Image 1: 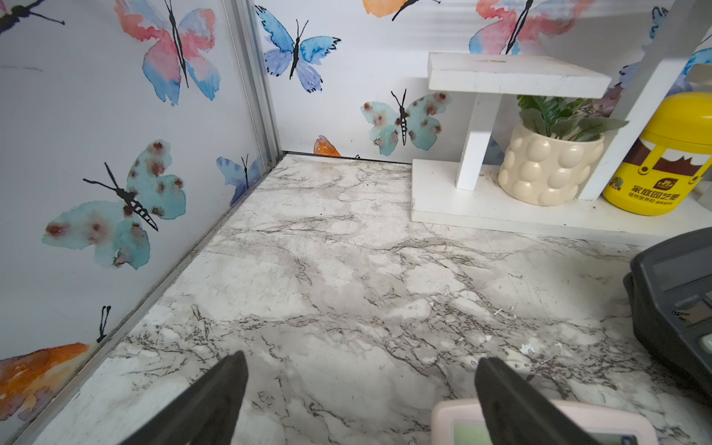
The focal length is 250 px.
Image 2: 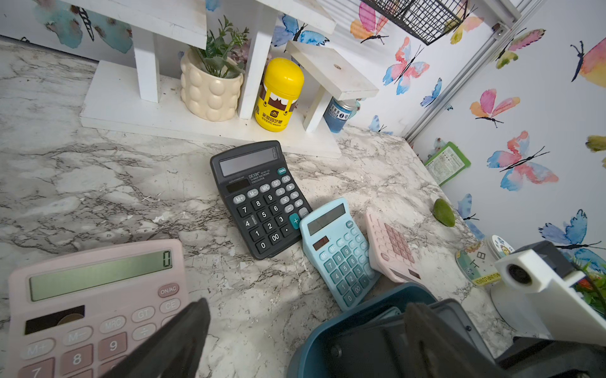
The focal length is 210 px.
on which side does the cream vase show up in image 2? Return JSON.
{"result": "left"}

